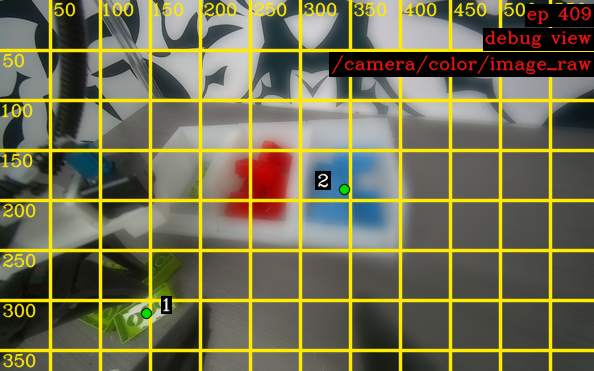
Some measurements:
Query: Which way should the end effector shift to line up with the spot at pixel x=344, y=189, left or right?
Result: Right.
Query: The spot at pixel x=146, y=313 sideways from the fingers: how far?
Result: 164 mm left.
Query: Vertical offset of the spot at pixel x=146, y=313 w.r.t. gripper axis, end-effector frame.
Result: 151 mm down.
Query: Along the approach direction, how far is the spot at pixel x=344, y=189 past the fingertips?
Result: Around 182 mm.
